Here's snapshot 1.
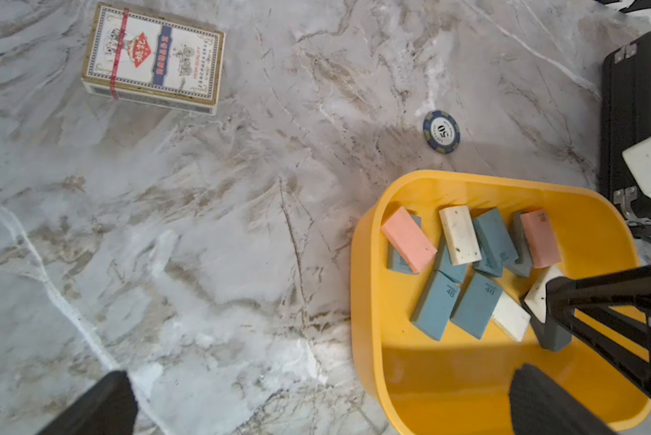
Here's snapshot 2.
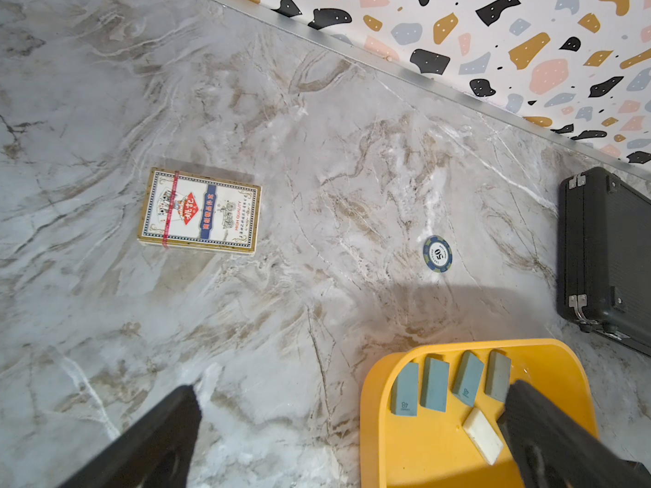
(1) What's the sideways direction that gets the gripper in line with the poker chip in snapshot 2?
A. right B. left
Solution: A
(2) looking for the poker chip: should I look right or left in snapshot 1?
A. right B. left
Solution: A
